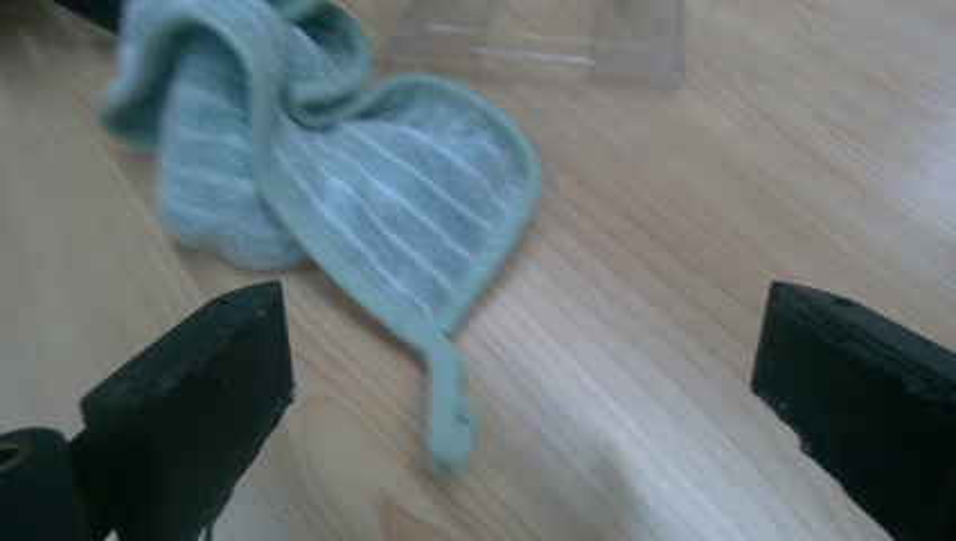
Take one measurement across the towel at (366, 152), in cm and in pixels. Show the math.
True size ~ 10.5 cm
Edges: (266, 267), (433, 77)
Size in the image = sqrt((433 - 266)**2 + (267 - 77)**2) = 253 px
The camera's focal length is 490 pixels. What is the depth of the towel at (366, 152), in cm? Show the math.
Depth = focal length * true size / size in the image = 490 * 10.5 / 253 = 20.3 cm
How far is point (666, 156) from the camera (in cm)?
20.6
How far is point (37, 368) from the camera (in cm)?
17.2
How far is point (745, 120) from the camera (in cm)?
21.4
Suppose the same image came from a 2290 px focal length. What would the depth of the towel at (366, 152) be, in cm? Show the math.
Depth = focal length * true size / size in the image = 2290 * 10.5 / 253 = 95.0 cm
